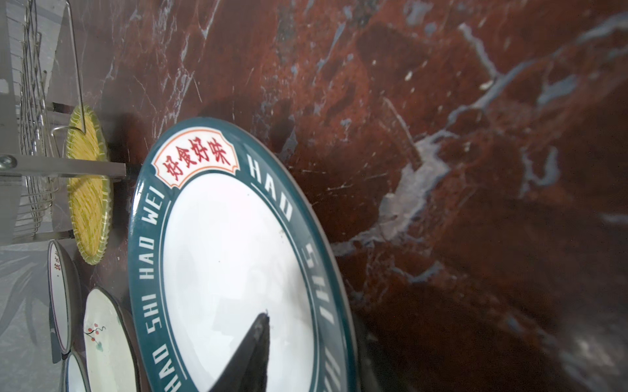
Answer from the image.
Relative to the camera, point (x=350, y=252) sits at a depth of 0.096 meters.
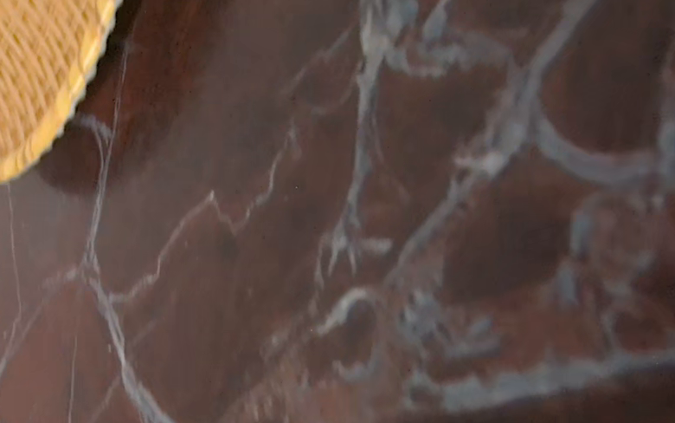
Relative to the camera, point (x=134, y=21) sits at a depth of 0.196 meters.
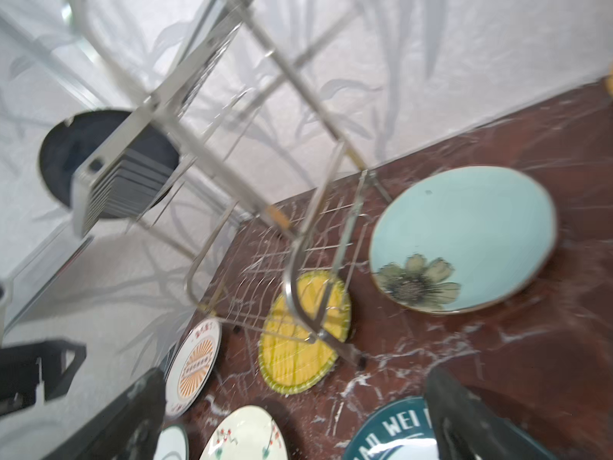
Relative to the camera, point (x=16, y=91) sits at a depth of 0.611 meters.
